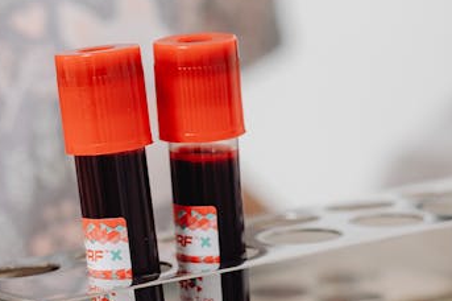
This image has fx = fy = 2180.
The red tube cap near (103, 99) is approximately 1.6 cm in width.
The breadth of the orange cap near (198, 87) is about 1.6 cm.
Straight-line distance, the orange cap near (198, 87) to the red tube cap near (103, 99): 1.9 cm.
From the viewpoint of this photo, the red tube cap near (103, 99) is 41.0 cm away.
